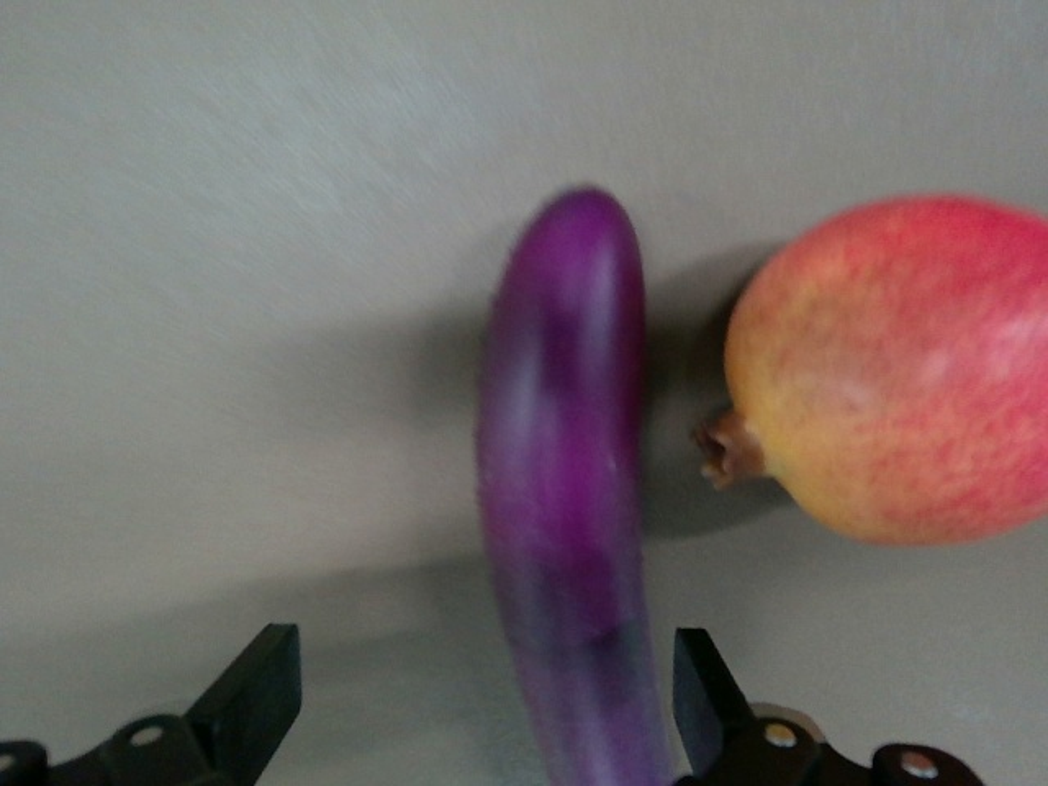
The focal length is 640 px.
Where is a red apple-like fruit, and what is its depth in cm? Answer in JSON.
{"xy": [886, 352], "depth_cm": 12.2}
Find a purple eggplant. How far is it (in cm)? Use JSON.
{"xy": [562, 375], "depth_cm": 14.2}
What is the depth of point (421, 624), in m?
0.19
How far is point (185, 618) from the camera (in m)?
0.19
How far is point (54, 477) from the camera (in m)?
0.17
